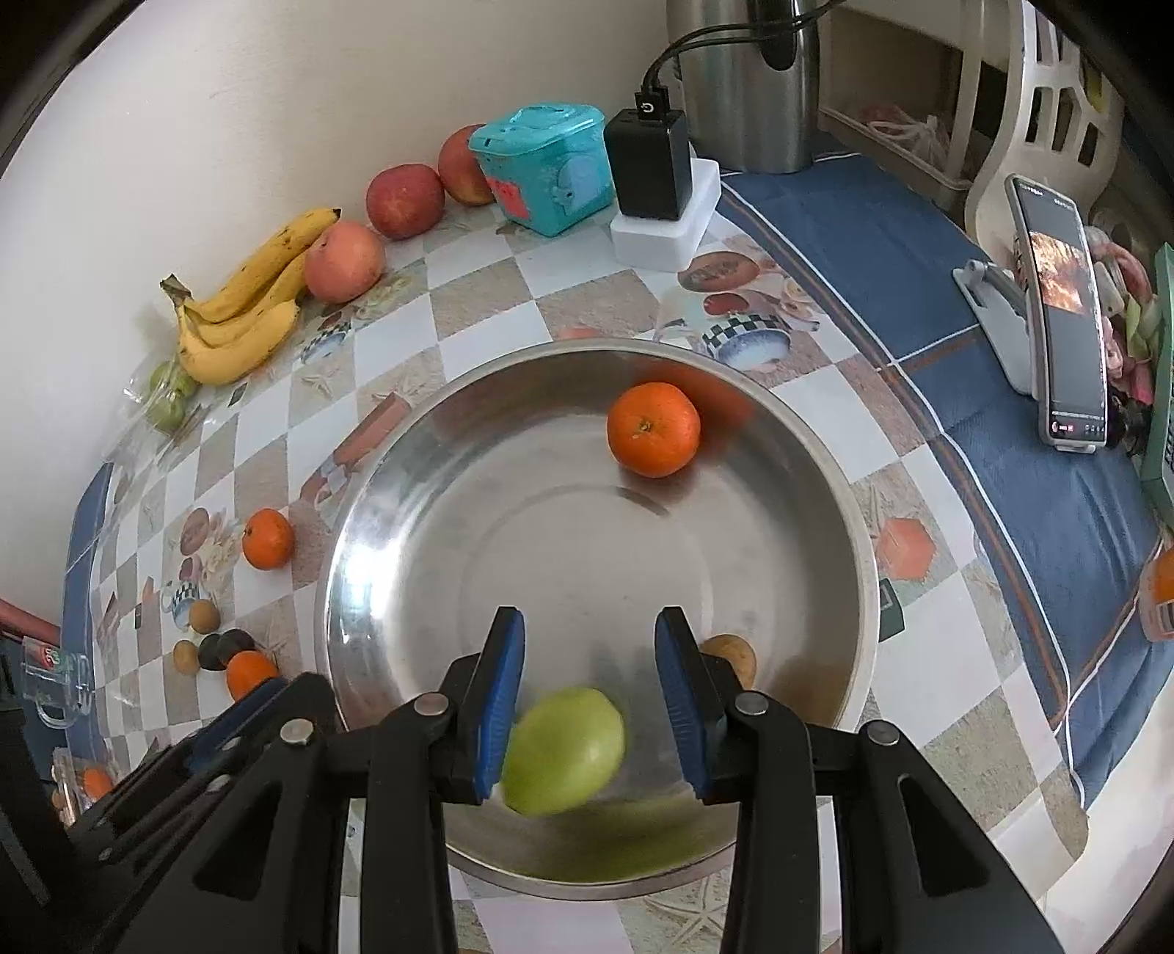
- the orange at <654, 425> aperture needed: 3.9 cm
- nearer item, the steel bowl vs the orange at <654, 425>: the orange
